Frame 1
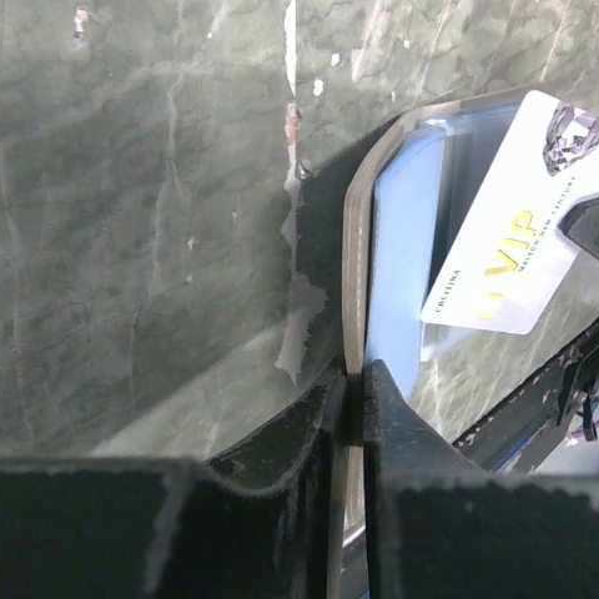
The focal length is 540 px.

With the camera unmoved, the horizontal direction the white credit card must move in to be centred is left.
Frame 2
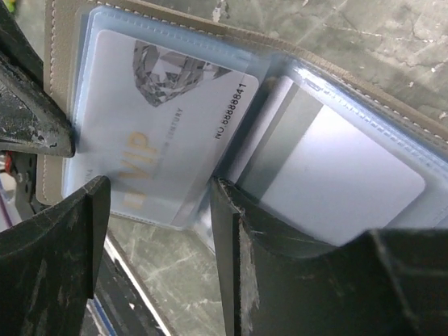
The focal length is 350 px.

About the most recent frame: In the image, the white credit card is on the left.
